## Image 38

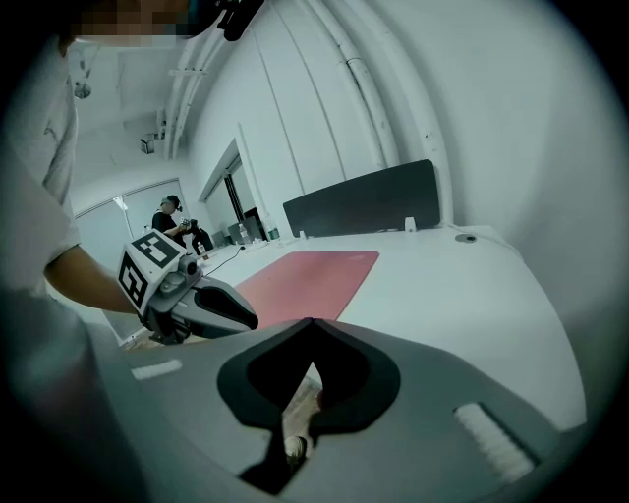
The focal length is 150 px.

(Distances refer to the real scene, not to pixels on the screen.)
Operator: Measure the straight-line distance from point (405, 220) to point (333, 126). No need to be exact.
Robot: 0.58 m
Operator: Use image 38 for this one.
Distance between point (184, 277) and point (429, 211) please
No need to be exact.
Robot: 0.67 m
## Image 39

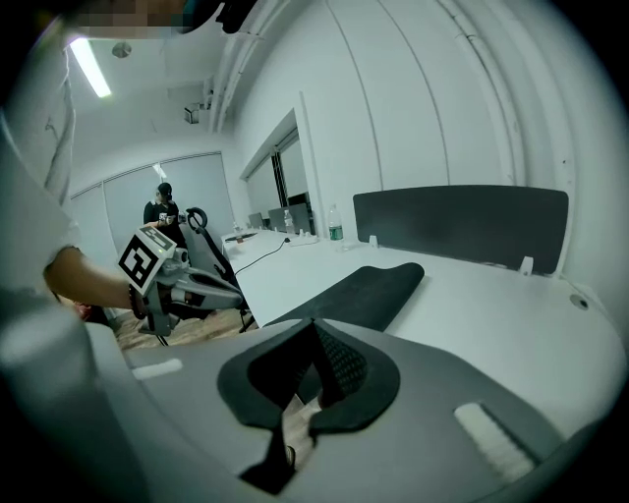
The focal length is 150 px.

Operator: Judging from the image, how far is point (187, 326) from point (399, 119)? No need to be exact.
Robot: 2.49 m
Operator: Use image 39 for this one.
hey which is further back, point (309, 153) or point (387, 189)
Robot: point (309, 153)
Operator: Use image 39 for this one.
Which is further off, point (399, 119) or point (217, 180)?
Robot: point (217, 180)
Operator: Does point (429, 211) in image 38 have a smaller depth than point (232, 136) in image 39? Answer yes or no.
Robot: yes
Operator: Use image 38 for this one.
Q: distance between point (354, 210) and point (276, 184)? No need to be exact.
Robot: 0.66 m
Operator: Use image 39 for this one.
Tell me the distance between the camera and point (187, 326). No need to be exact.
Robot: 1.29 m
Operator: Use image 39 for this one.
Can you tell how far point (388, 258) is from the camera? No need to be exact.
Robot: 0.53 m
